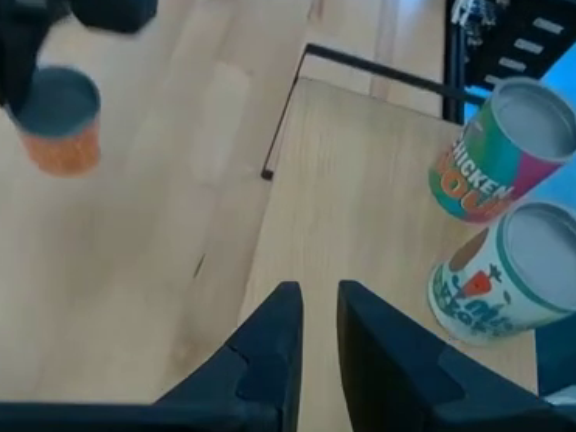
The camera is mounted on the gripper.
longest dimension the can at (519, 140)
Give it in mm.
101 mm
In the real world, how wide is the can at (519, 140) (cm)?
5.6 cm
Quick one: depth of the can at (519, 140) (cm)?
30.8 cm
